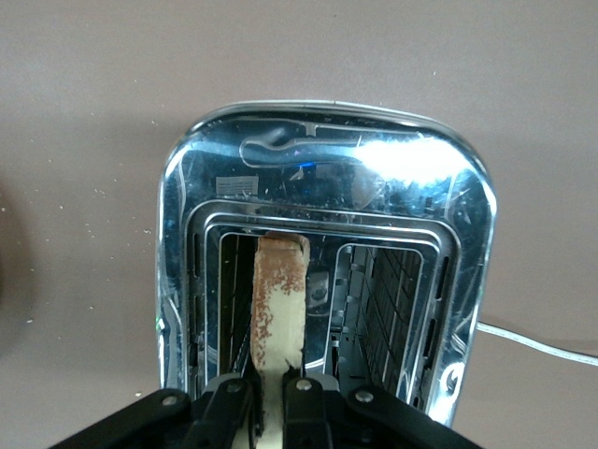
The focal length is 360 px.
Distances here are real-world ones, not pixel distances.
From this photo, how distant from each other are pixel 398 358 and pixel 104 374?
360mm

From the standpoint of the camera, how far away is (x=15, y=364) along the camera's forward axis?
0.403 metres

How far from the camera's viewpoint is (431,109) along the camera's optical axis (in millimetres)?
307

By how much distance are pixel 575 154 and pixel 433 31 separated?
0.163 m

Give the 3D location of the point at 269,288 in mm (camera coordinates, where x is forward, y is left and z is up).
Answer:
(133, 12, -23)

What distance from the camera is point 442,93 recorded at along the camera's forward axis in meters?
0.303

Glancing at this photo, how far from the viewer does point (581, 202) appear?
0.321 metres

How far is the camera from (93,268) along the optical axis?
36.6cm

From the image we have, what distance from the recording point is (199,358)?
177 mm

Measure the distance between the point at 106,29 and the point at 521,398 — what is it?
21.13 inches

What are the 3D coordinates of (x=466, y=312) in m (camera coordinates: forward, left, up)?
(0.161, -0.074, -0.039)

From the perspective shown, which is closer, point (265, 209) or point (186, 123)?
point (265, 209)

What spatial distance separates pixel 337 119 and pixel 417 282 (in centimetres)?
8.0

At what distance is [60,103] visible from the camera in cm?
32.3

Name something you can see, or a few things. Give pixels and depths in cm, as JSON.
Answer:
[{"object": "toaster", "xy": [327, 253], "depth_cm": 15.9}]

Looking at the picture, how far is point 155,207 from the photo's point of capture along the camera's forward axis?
0.345m

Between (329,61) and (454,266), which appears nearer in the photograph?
(454,266)

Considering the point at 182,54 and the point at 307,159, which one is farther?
the point at 182,54
